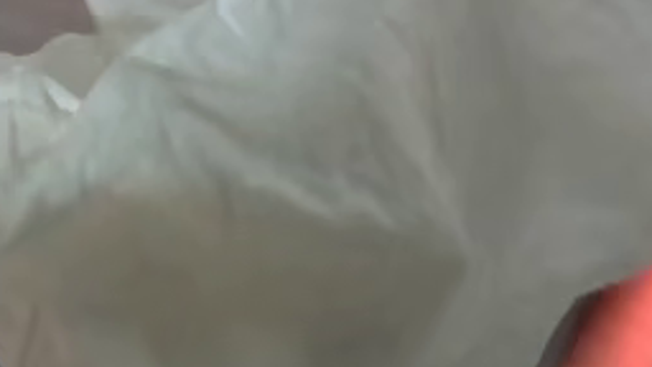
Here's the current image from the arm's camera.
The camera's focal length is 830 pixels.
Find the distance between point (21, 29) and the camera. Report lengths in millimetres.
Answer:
266
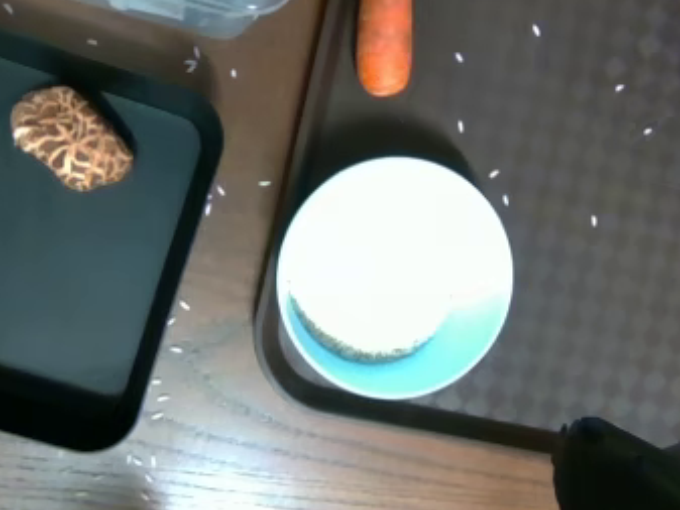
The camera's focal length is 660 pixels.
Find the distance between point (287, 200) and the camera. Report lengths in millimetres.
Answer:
360
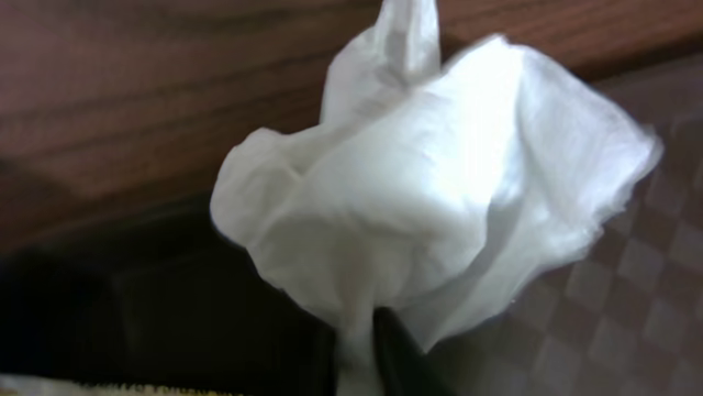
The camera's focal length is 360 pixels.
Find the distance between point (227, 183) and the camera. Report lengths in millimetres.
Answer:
96
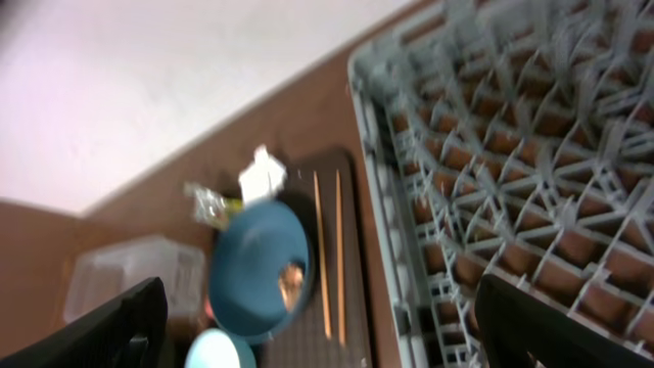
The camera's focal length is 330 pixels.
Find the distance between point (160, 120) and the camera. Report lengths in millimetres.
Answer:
708
